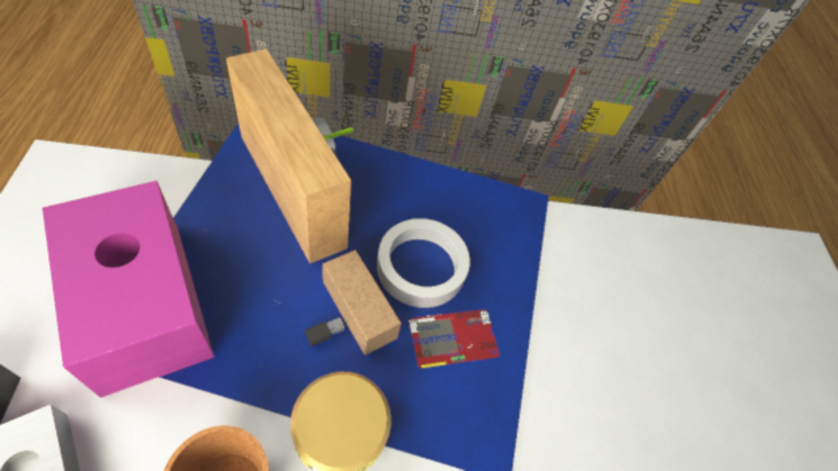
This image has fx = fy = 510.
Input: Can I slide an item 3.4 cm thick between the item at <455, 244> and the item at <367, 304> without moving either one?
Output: nope
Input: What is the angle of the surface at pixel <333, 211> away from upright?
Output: about 0°
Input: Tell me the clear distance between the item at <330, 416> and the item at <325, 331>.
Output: about 4.0 cm
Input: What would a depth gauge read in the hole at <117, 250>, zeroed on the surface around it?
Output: about 3.4 cm
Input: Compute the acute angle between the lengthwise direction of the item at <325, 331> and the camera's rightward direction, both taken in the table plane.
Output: about 29°
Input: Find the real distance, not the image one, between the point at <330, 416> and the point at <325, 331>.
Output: about 9.0 cm
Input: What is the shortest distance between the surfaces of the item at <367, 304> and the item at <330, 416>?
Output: about 3.0 cm
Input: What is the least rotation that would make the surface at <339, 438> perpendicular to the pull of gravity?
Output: about 0°
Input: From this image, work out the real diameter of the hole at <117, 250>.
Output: about 3.6 cm
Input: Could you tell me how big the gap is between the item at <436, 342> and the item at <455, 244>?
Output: about 1.0 cm
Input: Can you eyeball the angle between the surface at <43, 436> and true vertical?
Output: about 90°
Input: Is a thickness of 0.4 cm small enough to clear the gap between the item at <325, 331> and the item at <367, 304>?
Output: yep
